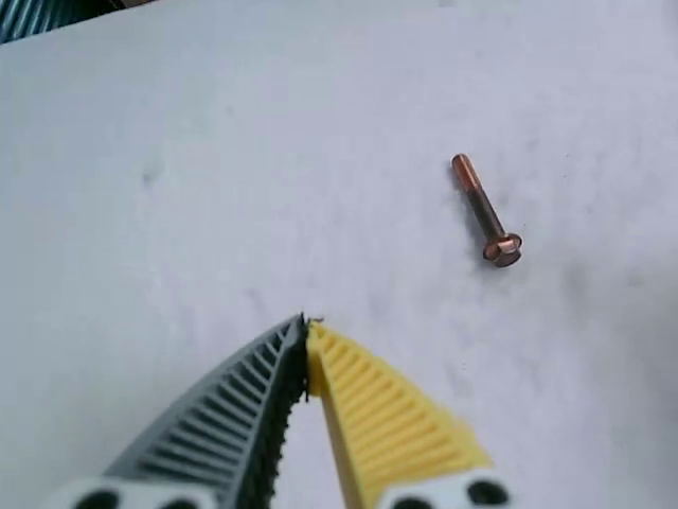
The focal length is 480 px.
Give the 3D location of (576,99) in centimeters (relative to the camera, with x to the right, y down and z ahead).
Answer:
(13.9, -9.2, 28.3)

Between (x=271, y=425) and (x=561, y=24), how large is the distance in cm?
32.8

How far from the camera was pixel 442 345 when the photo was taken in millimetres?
231

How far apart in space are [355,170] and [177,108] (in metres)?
0.156

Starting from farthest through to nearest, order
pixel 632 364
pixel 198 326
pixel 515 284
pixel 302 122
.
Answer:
pixel 302 122, pixel 198 326, pixel 515 284, pixel 632 364

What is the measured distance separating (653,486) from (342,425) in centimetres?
16.4

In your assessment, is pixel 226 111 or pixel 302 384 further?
pixel 226 111

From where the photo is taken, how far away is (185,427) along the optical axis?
89mm

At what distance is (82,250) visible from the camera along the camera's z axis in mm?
308

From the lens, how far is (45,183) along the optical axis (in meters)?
0.347

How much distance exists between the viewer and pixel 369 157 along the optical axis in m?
0.296

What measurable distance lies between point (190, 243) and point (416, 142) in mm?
152

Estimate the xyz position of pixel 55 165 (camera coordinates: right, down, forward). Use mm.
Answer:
(-211, -66, 355)

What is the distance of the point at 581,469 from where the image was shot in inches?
7.64

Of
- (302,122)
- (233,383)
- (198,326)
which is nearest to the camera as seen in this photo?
(233,383)

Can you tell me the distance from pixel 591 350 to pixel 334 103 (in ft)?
0.712

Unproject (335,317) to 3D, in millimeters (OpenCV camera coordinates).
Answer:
(-3, 33, 249)

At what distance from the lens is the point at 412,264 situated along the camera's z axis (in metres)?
0.255

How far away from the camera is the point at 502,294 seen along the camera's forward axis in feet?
0.775

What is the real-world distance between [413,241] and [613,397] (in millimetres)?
117

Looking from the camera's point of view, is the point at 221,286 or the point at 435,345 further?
the point at 221,286

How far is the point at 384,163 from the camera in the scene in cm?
29.1

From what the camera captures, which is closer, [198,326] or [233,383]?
[233,383]
